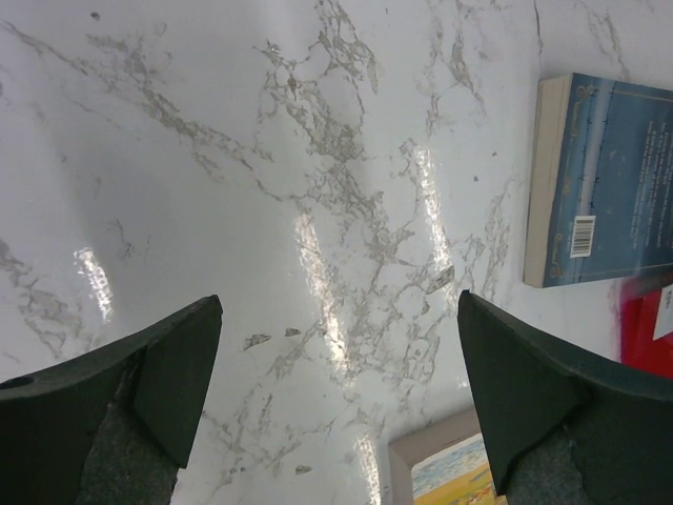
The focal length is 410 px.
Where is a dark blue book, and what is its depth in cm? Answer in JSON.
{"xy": [602, 179], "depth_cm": 29.9}
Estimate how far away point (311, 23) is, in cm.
21.4
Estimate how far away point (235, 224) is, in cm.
21.4
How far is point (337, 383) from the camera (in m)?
0.254
